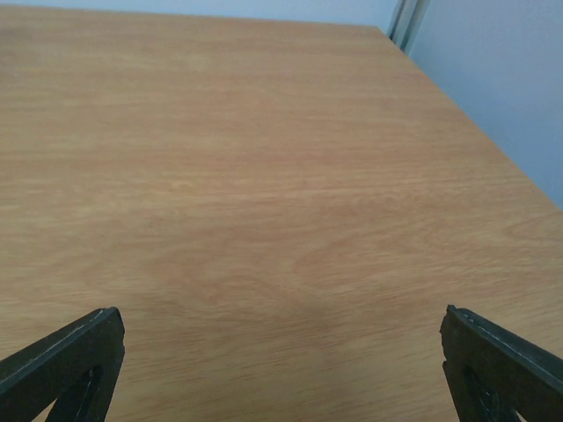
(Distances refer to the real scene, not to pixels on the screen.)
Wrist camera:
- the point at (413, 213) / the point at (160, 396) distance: 18.0 centimetres
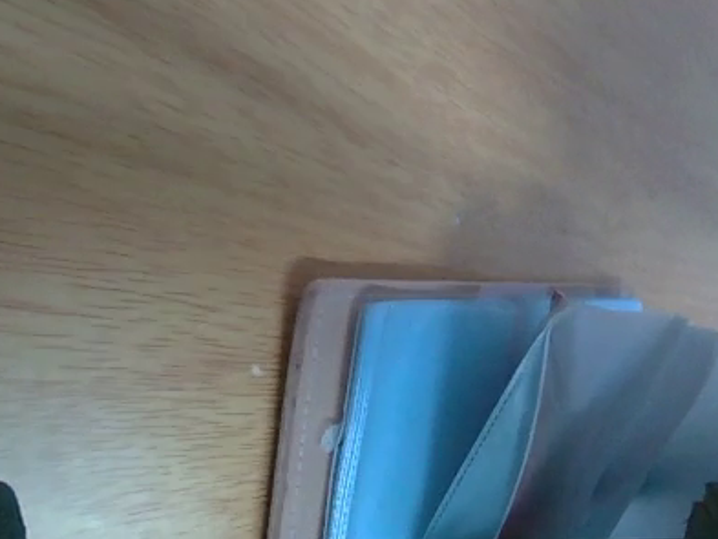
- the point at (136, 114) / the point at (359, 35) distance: 5.3 centimetres
